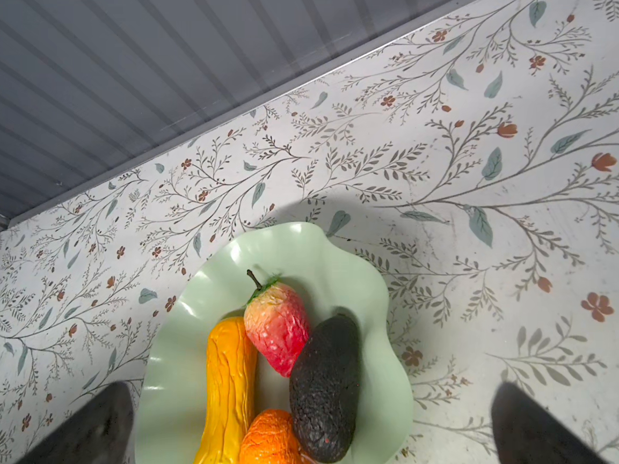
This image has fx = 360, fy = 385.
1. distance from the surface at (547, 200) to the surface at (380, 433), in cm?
Somewhere around 20.4 cm.
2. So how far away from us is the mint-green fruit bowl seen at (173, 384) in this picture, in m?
About 0.332 m from the camera.
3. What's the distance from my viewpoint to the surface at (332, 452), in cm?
Roughly 25.3 cm from the viewpoint.
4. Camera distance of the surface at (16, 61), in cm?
The depth is 46.7 cm.
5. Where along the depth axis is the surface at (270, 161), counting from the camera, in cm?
It's about 44.2 cm away.
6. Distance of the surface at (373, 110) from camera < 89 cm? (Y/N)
Y.
